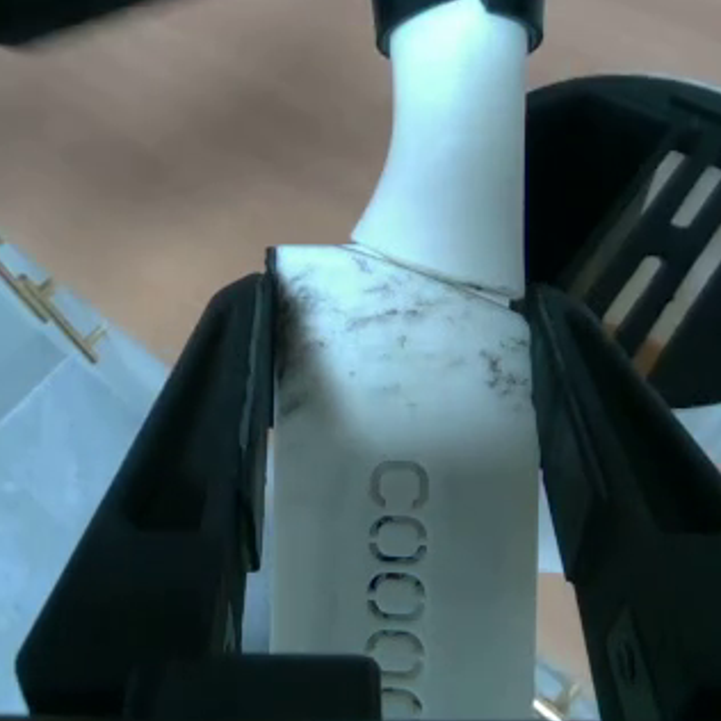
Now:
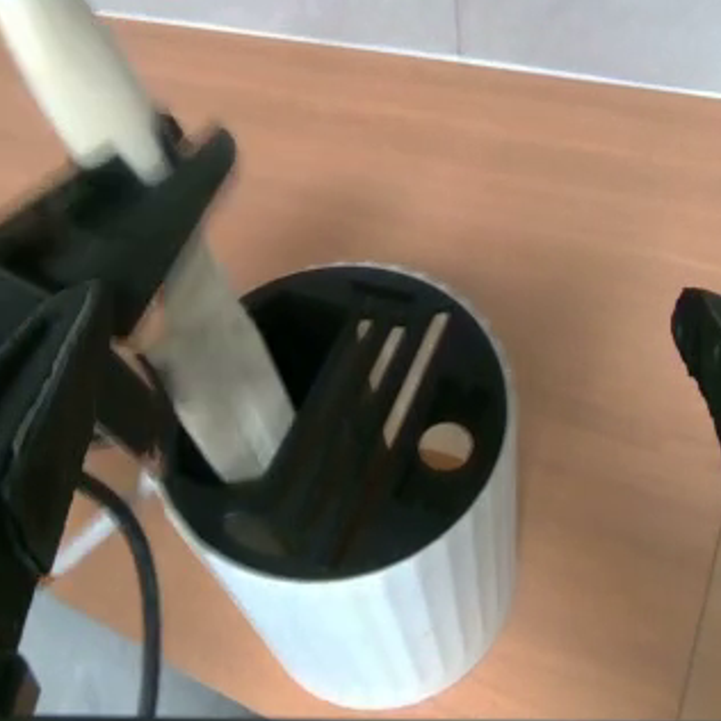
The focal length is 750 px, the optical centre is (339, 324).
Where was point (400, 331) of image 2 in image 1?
[719, 173]
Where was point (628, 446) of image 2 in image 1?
out of view
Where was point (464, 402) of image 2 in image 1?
out of view
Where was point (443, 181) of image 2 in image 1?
[676, 53]
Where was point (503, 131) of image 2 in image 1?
out of view
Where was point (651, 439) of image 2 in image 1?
out of view
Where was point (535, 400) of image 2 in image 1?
out of view
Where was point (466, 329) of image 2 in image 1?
out of view
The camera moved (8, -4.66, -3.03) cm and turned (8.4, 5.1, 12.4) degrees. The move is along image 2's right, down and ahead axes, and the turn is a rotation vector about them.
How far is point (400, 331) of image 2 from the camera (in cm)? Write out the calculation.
Match in image 1: (719, 173)
Lens distortion: small
With the camera's turn undone = (719, 173) rotated by (-8.4, -5.1, -12.4) degrees = (604, 222)
Shift in x = 604 - 400 = 204 px
Pixels from centre = 604 - 339 = 265 px
Depth = (focal length * move right - pixels from centre * move ahead) / shift = (750 * 8 - 265 * (-3.03)) / 204 = (6000 - (-802.95)) / 204 = 6802.95 / 204 = 33.3 cm
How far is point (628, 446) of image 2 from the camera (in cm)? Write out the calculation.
Match in image 1: out of view, so can't triangulate
Depth by eye: about 49.2 cm
